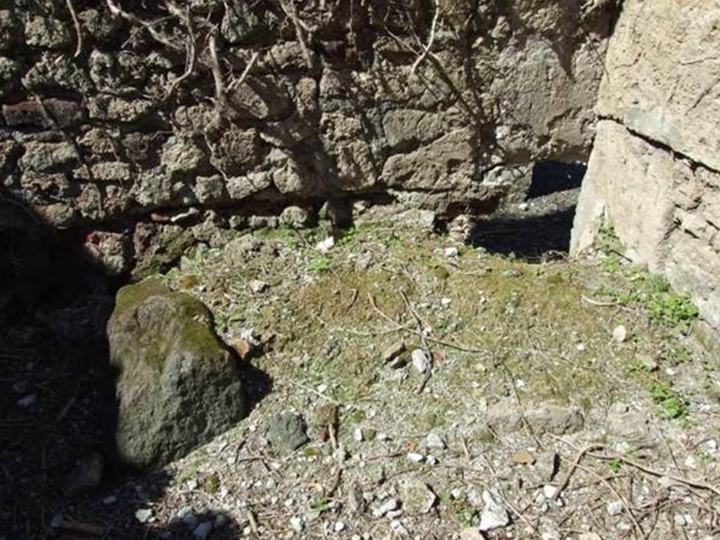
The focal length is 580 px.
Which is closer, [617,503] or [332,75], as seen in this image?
[617,503]

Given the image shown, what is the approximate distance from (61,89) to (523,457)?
2278 mm

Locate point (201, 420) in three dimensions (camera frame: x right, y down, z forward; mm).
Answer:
(-581, 549, 2124)

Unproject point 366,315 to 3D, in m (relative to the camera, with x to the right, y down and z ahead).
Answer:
(0.03, 0.19, 2.46)

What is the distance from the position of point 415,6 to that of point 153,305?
163 centimetres

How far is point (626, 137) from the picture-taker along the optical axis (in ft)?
8.76

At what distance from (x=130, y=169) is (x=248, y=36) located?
77cm

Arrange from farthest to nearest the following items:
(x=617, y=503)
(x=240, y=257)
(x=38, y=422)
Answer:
1. (x=240, y=257)
2. (x=38, y=422)
3. (x=617, y=503)

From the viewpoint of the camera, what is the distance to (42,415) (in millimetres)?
2290

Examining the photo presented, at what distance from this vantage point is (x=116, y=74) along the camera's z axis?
92.8 inches

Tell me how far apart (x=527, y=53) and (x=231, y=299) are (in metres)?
1.71

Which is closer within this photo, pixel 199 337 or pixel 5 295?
pixel 199 337

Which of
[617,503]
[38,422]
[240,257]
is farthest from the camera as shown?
[240,257]

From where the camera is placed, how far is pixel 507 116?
2.77m

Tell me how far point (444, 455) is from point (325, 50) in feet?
5.58

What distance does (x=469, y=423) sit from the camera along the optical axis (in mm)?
2123

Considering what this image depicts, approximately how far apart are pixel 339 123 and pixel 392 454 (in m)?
1.45

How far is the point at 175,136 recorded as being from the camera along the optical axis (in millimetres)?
2530

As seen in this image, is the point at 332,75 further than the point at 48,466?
Yes

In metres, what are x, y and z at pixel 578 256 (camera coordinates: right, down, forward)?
(1.10, -0.07, 2.94)

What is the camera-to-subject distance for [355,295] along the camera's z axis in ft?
8.24

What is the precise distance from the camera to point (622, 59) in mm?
2619

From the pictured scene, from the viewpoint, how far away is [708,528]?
181 cm
